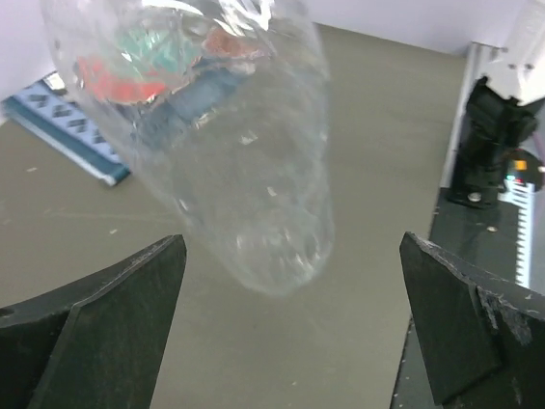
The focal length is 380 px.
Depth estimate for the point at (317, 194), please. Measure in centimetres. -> Maybe 54.5 centimetres.
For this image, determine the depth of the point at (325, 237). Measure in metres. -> It's roughly 0.509 metres from the lens.
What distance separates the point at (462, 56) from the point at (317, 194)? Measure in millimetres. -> Around 492 millimetres.
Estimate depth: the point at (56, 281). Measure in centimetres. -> It's 48.6 centimetres away.
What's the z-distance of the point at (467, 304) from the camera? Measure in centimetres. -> Approximately 9.4 centimetres.
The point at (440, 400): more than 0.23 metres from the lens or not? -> Nope.
